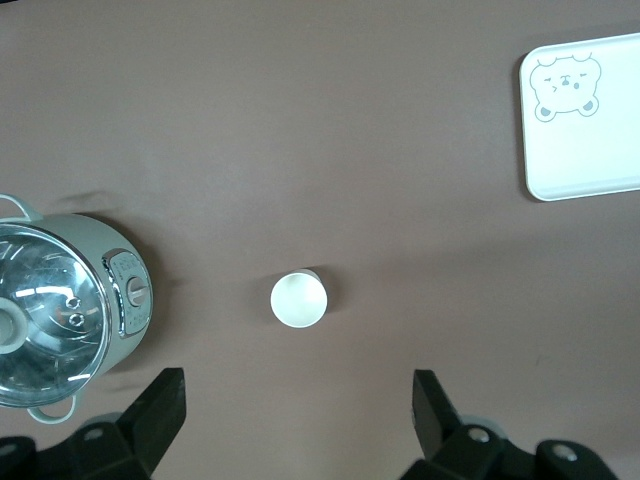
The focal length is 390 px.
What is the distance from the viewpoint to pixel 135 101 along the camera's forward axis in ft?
1.902

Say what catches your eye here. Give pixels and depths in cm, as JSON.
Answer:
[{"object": "cup", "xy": [299, 299], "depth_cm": 54.6}]

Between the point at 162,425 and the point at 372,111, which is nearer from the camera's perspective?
the point at 162,425

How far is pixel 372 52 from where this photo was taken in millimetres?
564

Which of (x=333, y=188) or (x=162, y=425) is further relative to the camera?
(x=333, y=188)

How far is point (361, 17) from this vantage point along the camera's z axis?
558 millimetres

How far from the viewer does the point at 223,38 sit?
0.565m

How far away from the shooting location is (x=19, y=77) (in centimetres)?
57.8

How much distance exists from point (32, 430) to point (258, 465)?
0.388 meters

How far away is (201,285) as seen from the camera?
61.6 centimetres

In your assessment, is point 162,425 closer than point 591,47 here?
Yes

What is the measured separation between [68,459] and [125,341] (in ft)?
1.594

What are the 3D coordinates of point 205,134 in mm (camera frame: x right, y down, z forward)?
(-178, -166, 584)

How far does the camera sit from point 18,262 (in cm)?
52.4

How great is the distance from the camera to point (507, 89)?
566 mm

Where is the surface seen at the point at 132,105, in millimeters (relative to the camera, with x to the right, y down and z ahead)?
(-288, -210, 580)

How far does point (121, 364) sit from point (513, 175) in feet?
2.271

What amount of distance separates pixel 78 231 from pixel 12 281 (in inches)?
4.91
